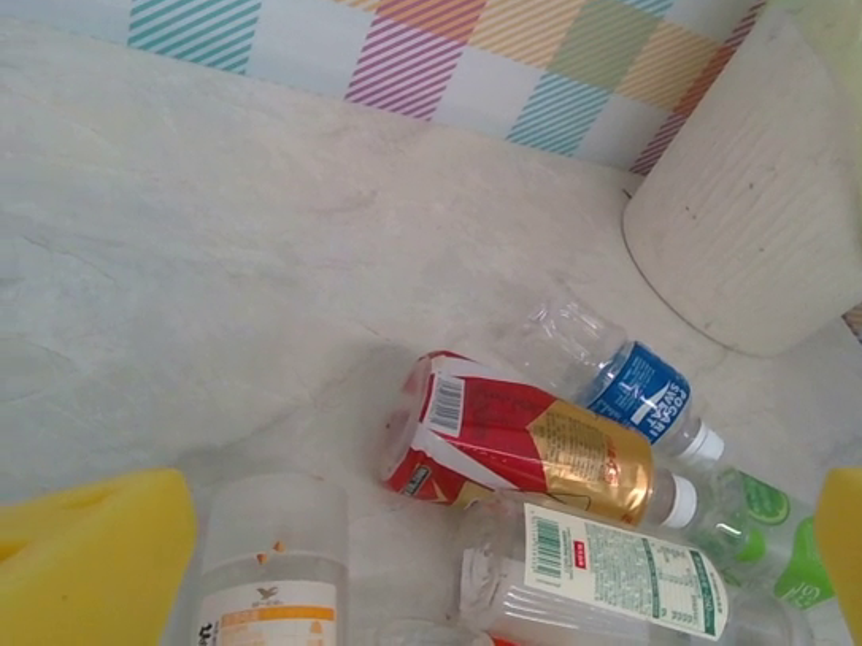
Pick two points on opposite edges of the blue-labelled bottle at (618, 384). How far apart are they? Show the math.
Physical span ≈ 15.4 cm
Edges: (526, 319), (719, 456)
Span in pixels = √((719 − 526)² + (456 − 319)²) = 237 px
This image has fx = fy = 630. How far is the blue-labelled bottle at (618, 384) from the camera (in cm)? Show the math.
Depth = focal length × physical span ÷ span in pixels = 630 × 15.4 ÷ 237 = 40.9 cm
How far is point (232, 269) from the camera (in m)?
0.379
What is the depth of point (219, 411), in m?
0.316
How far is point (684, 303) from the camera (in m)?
0.566
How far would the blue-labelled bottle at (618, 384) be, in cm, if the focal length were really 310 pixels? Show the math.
Depth = focal length × physical span ÷ span in pixels = 310 × 15.4 ÷ 237 = 20.1 cm
